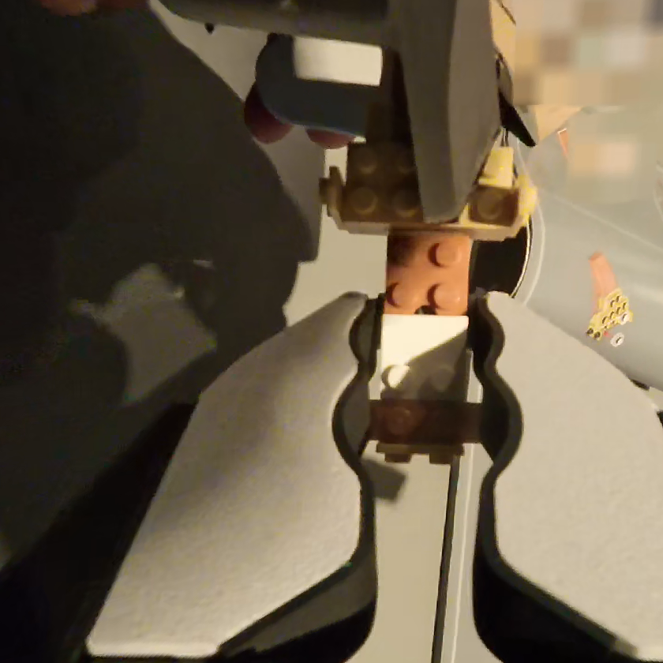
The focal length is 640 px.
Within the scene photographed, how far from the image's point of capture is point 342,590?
70mm

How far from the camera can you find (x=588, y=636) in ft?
0.199

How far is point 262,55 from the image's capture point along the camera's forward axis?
183mm

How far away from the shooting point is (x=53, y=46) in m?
0.208

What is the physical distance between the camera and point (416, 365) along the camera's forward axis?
0.391 feet

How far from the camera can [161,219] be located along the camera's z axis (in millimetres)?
213

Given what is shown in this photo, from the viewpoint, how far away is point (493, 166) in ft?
0.383

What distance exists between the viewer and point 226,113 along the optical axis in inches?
9.18

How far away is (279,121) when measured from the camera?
0.190m
